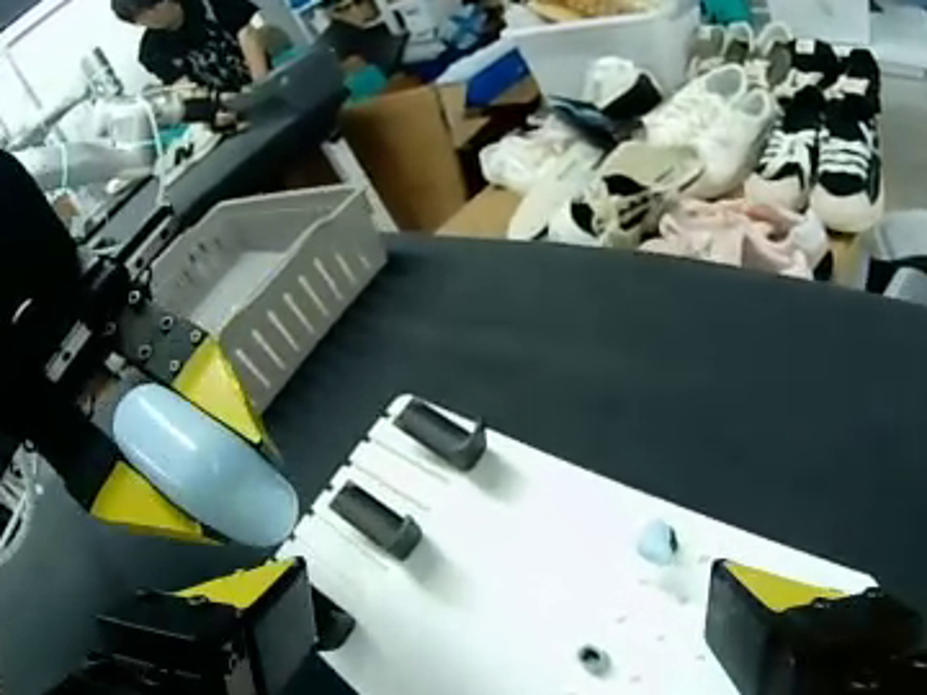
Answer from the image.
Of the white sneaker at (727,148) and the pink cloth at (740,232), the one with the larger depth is the white sneaker.
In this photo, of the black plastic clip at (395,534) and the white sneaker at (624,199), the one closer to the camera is the black plastic clip.
